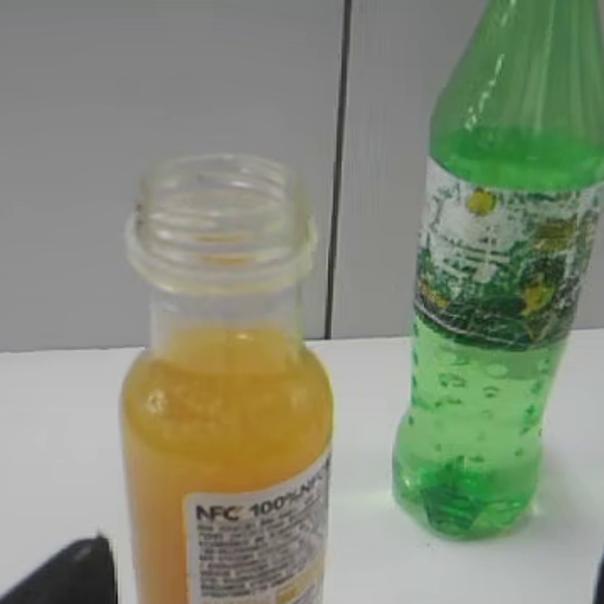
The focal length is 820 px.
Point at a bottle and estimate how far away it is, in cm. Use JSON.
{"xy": [525, 113], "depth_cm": 25.5}
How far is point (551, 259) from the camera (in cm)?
27.6
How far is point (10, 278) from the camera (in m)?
0.423
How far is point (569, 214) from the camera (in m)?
0.266
